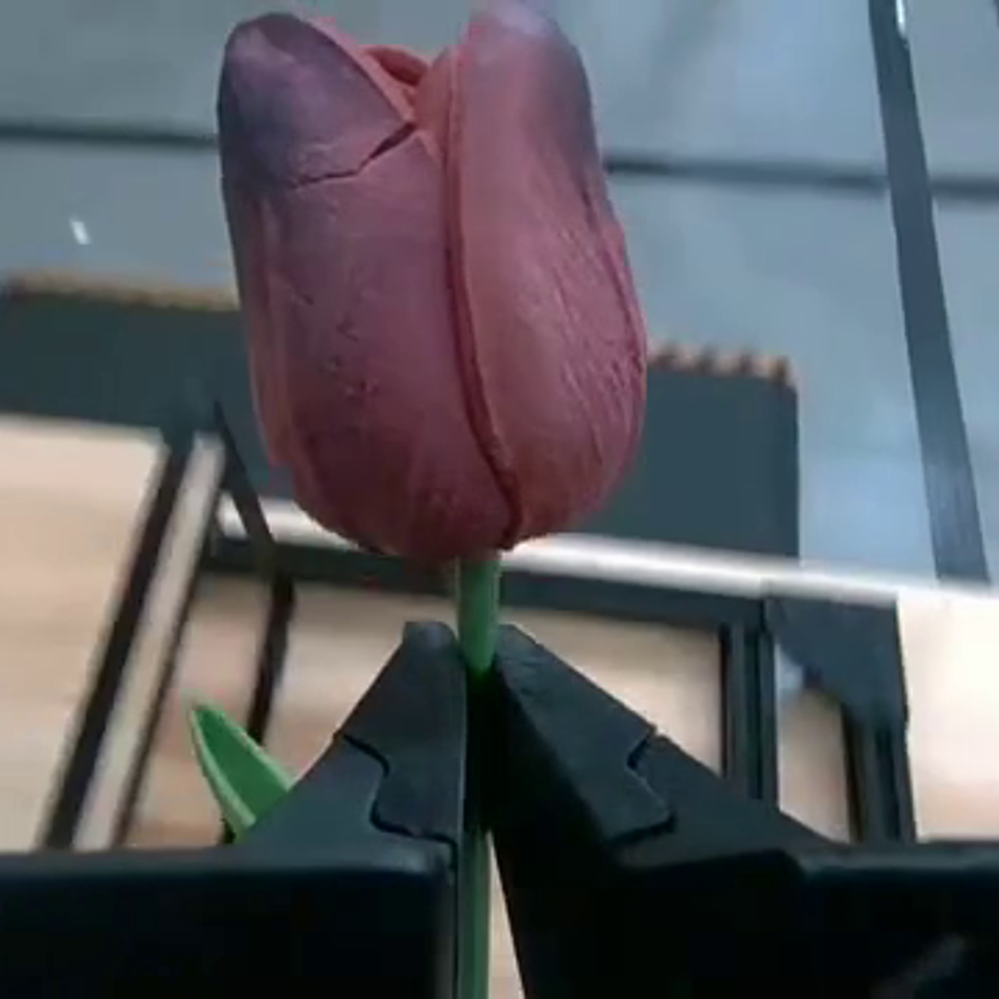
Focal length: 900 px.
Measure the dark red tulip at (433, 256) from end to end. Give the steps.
Physical span ~ 4.5 cm
Edge pixels: (404, 53), (476, 556)
Span in pixels = sqrt((476 - 404)**2 + (556 - 53)**2) = 508 px
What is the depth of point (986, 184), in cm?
173.0
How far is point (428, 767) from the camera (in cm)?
6.9
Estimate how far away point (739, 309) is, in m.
1.624
